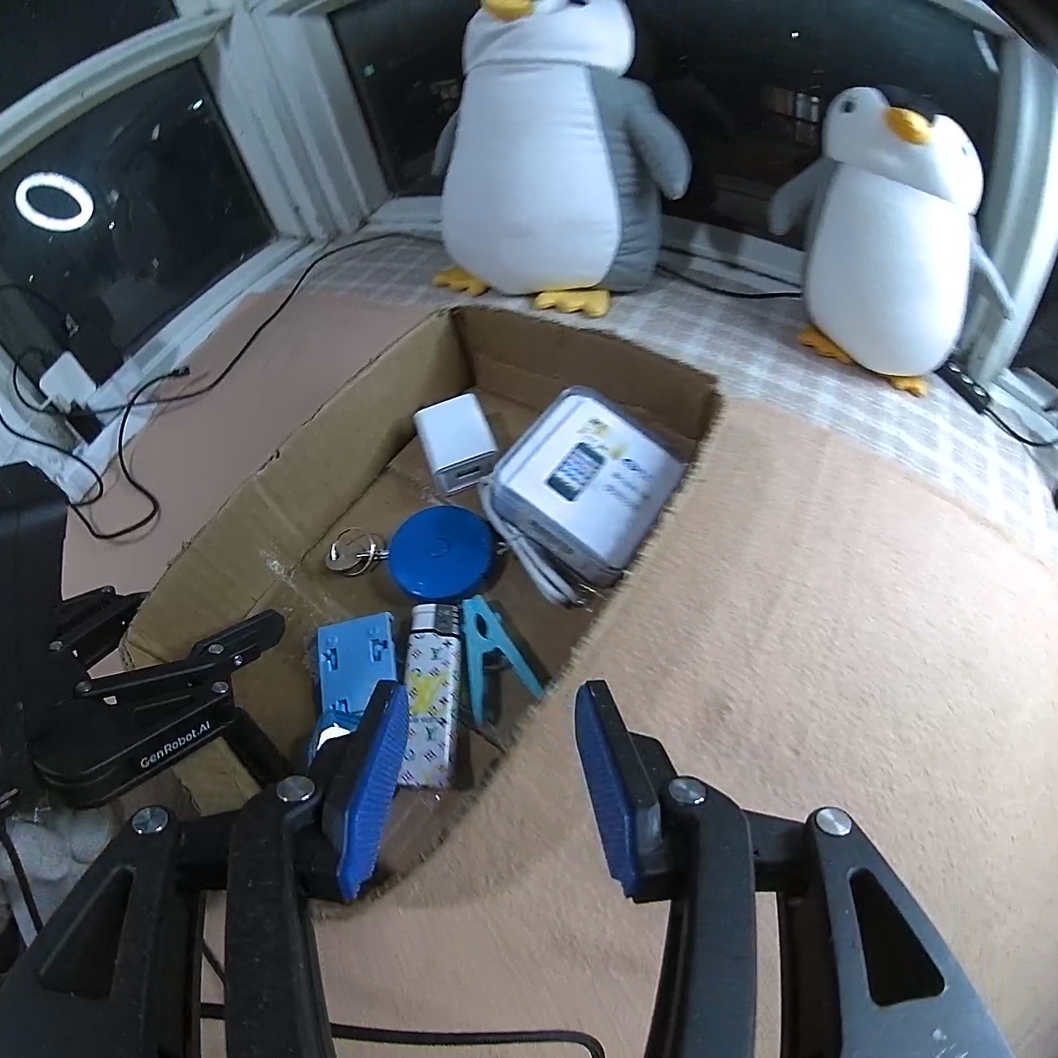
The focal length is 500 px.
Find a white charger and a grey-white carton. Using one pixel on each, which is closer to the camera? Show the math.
White charger: pixel (456, 444), depth ≈ 24.7 cm
Grey-white carton: pixel (590, 481), depth ≈ 20.4 cm
Compare the depths: 20.4 < 24.7
Closer: grey-white carton
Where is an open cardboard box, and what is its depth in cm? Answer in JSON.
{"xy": [293, 481], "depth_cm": 24.0}
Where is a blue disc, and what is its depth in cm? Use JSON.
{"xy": [443, 554], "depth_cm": 23.1}
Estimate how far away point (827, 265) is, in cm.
22.8
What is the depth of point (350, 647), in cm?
21.7
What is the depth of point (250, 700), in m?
0.23
